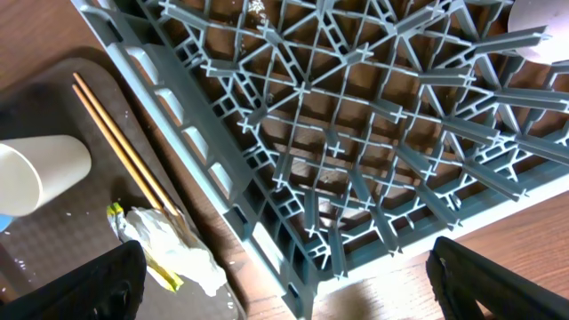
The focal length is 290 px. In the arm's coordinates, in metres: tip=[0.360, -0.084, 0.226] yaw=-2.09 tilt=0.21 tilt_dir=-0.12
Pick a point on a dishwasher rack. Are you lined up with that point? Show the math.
Dishwasher rack: pixel (373, 133)
Going straight down, the gripper lands at: (300, 140)
Offset right in the picture: about 0.078 m
Offset up in the picture: about 0.010 m
Picture right, in the arm's axes = (cos(yaw), sin(yaw)) = (cos(-2.09), sin(-2.09)) = (-0.496, -0.868)
Picture up, in the arm's axes = (-sin(yaw), cos(yaw)) = (0.868, -0.496)
Move = offset right * picture right + offset up * picture up = 0.078 * (-0.496, -0.868) + 0.010 * (0.868, -0.496) = (-0.030, -0.073) m
New position = tip + move = (0.360, -0.084) + (-0.030, -0.073) = (0.330, -0.157) m
Length of the move = sqrt((-0.030)^2 + (-0.073)^2) = 0.079 m
Lined up (within 0.02 m)? 0.079 >= 0.02, so no
